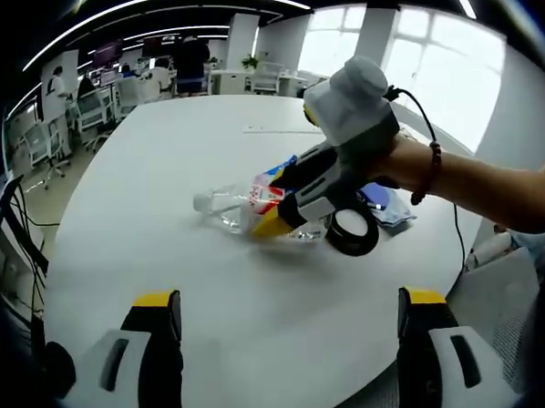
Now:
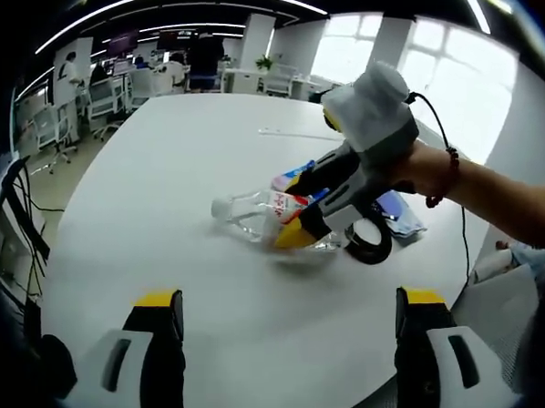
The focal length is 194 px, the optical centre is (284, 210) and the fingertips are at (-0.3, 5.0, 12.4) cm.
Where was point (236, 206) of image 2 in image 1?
[216, 200]
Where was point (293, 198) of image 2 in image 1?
[269, 190]
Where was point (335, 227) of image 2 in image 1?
[312, 218]
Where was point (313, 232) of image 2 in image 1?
[290, 222]
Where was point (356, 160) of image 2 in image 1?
[335, 154]
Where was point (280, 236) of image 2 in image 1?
[256, 226]
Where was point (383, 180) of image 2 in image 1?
[359, 174]
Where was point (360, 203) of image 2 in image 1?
[334, 195]
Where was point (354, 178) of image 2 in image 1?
[330, 172]
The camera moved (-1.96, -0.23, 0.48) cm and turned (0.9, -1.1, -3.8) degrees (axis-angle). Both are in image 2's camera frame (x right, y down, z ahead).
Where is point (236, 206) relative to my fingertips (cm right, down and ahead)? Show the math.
In image 1: (216, 200)
Lens distortion: too large to triangulate
Depth ≈ 22.7 cm
Right of the camera = (x - centre x) · depth / focal length = (236 - 284) · 22.7 / 194 = -5.6 cm
Down from the camera = (y - centre y) · depth / focal length = (206 - 210) · 22.7 / 194 = -0.5 cm
Offset = (right, down, depth) - fingertips = (-5.6, -0.5, 22.7) - (-0.3, 5.0, 12.4) = (-5.3, -5.5, 10.3) cm
If I closed now, would that point be between the fingertips? no
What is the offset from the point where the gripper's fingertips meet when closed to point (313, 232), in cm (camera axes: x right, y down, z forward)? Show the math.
In image 1: (290, 222)
Lens distortion: small
With the camera's turn undone = (290, 222) rotated by (-0.9, 1.1, 3.8) degrees = (293, 226)
Shift in x = 293 - 313 = -20 px
Pixels from centre = 293 - 284 = 9 px
Depth = (focal length · move right - pixels from centre · move ahead) / shift = (194 · (-1.96) - 9 · 0.48) / (-20) = (-380.24 - 4.32) / (-20) = -384.56 / (-20) = 19.2 cm
Right of the camera = (x - centre x) · depth / focal length = (313 - 284) · 19.2 / 194 = 2.9 cm
Down from the camera = (y - centre y) · depth / focal length = (232 - 210) · 19.2 / 194 = 2.2 cm
Offset = (right, down, depth) - fingertips = (2.9, 2.2, 19.2) - (-0.3, 5.0, 12.4) = (3.2, -2.8, 6.8) cm
If I closed now, would that point be between the fingertips? no
